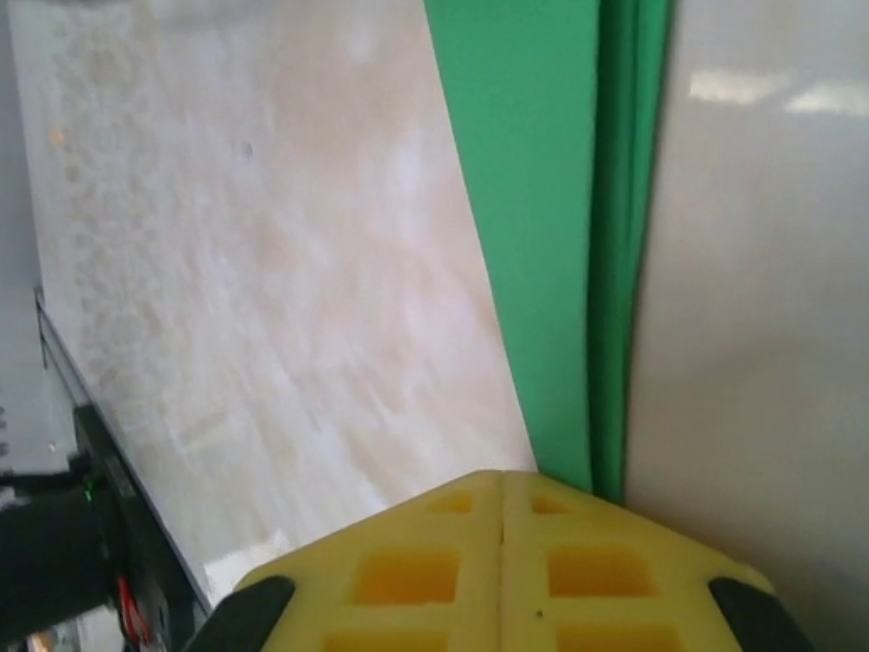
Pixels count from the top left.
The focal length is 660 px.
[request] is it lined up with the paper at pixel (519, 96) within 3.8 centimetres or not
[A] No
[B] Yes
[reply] A
